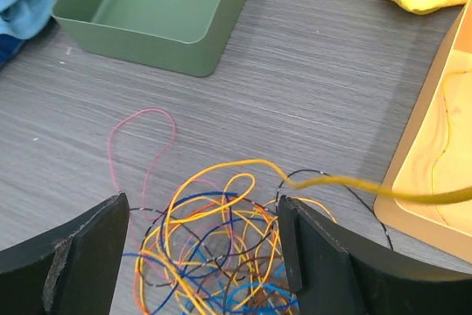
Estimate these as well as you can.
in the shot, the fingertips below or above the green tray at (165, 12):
below
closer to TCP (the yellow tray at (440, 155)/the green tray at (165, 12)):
yellow tray
